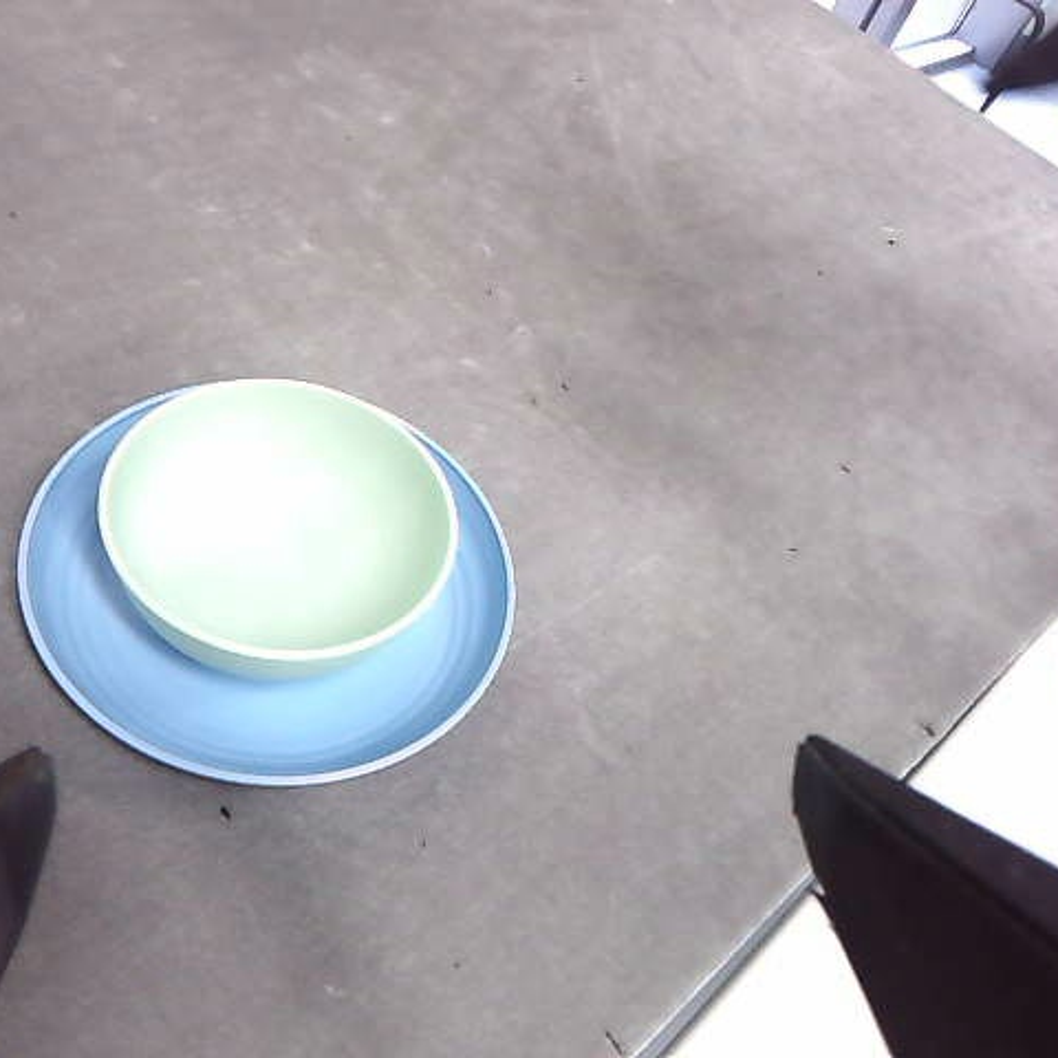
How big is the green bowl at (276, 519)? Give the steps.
Actual size ≈ 13.8 cm
Edges: (132, 601), (417, 443)
Size in pixels = √((417 − 132)² + (601 − 443)²) = 326 px
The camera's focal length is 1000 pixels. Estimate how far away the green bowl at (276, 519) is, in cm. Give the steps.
Distance from the camera = focal length × actual size ÷ size in pixels = 1000 × 13.8 ÷ 326 = 42.3 cm
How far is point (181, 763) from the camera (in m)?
0.363
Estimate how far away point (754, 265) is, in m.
0.668
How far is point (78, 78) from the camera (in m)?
0.630
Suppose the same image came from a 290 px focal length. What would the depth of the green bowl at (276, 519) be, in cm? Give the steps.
Distance from the camera = focal length × actual size ÷ size in pixels = 290 × 13.8 ÷ 326 = 12.3 cm
